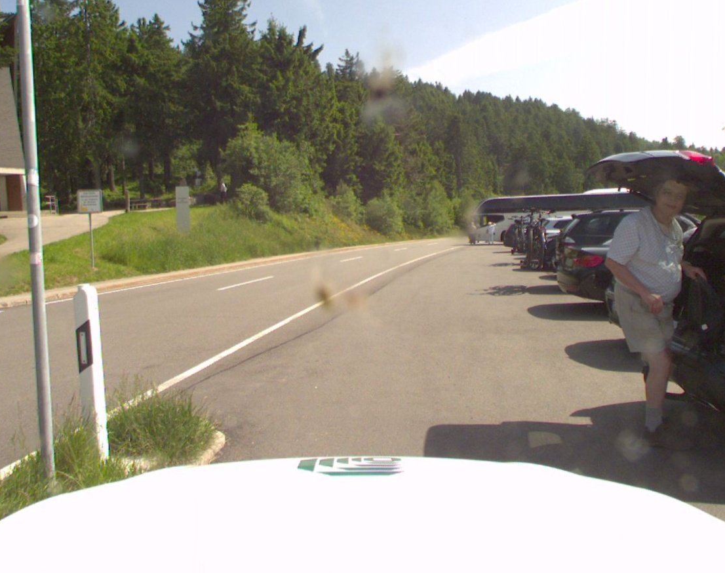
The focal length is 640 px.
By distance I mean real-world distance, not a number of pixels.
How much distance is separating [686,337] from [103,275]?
66.7 feet

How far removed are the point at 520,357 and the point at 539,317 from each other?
9.21ft

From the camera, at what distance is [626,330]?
175 inches

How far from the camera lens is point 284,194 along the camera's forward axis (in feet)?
156

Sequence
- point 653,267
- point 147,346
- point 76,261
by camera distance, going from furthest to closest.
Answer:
1. point 76,261
2. point 147,346
3. point 653,267

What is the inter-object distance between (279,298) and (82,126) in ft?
173

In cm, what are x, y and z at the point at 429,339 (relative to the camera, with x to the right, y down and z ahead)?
(81, 63, 808)

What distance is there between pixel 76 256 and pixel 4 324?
1338 centimetres

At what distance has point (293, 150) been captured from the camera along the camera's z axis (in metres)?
45.6

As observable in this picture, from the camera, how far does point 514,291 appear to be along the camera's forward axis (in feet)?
42.8

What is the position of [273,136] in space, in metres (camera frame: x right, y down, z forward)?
(-6.71, -10.99, 45.98)

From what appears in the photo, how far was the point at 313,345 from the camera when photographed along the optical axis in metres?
7.84

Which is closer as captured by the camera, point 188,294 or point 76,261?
point 188,294

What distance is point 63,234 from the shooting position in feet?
95.5

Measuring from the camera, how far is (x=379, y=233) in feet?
213

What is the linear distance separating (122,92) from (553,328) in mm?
58420

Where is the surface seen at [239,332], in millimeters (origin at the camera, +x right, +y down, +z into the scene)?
(-1768, 621, 9088)

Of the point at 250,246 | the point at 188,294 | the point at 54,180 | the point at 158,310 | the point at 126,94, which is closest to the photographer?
the point at 158,310

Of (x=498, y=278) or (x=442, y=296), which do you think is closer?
(x=442, y=296)

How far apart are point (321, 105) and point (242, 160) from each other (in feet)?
35.5

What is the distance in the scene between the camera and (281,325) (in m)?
9.59

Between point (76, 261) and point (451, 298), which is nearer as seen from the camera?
point (451, 298)

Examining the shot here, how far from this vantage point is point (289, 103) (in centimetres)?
5367
